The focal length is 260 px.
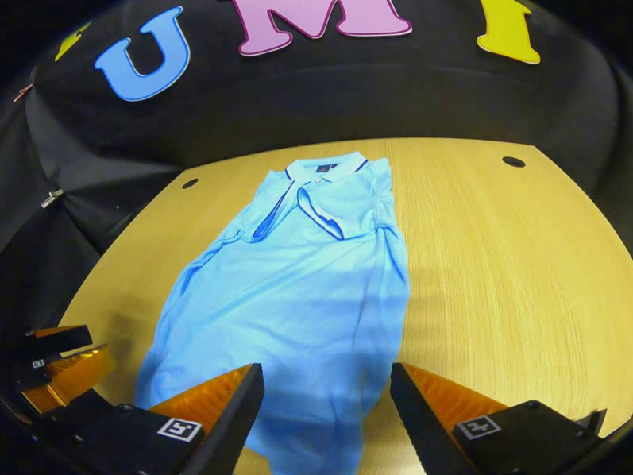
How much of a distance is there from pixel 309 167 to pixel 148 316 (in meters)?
0.46

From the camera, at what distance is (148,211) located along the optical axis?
649 mm

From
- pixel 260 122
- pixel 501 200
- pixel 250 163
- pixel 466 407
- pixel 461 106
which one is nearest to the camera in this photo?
pixel 466 407

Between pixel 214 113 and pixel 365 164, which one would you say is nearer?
pixel 365 164

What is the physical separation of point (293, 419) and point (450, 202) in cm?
39.2

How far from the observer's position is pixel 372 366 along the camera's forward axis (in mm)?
199

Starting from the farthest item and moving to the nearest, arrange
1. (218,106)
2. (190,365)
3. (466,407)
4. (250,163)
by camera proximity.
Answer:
(250,163) > (218,106) > (190,365) > (466,407)

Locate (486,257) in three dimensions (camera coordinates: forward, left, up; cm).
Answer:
(26.5, -21.1, -2.5)

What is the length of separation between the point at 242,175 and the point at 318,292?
47.5 cm

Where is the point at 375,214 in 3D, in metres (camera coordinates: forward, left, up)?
(0.348, -0.082, 0.037)

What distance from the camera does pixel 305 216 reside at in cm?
40.3

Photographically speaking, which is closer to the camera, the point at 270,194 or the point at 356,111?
the point at 270,194

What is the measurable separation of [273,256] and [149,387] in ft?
0.88

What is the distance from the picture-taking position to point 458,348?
192mm

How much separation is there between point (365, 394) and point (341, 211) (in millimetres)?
286

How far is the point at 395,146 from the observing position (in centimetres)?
57.0

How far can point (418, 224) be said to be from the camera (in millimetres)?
339

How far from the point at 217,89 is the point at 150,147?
14.44 inches

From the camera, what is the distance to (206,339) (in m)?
0.26

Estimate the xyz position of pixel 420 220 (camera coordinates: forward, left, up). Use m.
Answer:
(0.345, -0.150, 0.030)

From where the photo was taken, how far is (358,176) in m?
0.47

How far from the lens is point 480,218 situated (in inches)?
12.51

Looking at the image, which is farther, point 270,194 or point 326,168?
point 326,168
